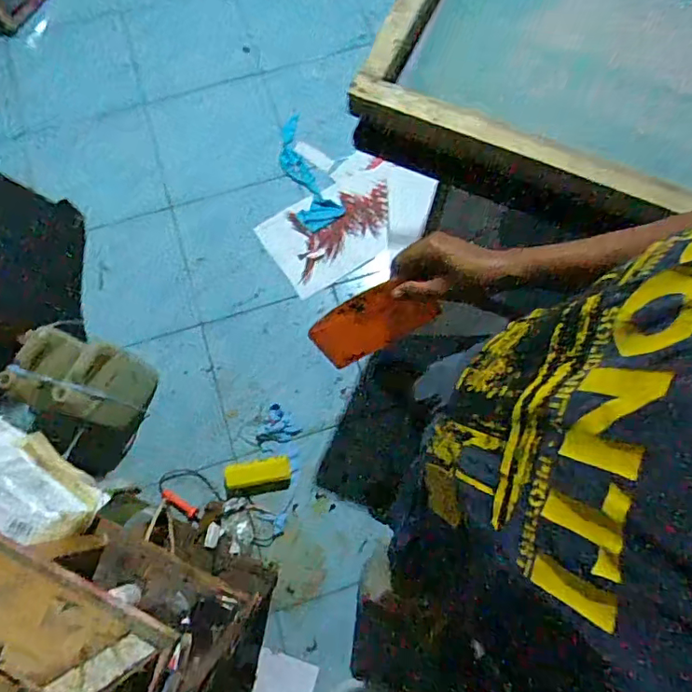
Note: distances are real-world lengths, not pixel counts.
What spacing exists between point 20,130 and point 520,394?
1.516m

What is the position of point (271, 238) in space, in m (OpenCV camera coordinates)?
(-0.215, -0.313, 1.549)

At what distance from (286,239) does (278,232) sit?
0.032 metres

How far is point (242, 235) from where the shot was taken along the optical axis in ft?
5.136

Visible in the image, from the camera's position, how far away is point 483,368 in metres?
0.406

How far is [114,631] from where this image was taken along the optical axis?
581 millimetres

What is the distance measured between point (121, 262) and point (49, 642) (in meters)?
1.171

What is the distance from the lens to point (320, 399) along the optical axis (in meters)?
1.452

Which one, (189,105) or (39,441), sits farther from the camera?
(189,105)

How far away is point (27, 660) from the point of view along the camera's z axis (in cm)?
47.1

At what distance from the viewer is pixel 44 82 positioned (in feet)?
4.381

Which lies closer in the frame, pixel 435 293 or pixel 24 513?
pixel 435 293

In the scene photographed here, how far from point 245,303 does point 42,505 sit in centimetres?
73.1

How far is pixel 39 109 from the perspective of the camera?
4.498 feet

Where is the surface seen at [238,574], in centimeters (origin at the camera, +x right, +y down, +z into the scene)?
(-26.1, 55.2, 128.9)

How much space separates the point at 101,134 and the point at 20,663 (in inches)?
52.87

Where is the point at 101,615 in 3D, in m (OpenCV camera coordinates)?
(-0.280, 0.308, 0.609)

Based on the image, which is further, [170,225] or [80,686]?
[170,225]

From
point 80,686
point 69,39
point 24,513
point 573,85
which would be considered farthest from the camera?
point 69,39

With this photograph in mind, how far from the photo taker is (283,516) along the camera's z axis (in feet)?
4.459

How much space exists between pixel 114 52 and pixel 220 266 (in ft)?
1.911

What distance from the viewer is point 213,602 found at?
95.6 centimetres

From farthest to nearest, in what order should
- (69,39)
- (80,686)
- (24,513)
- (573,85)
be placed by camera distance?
(69,39), (24,513), (573,85), (80,686)
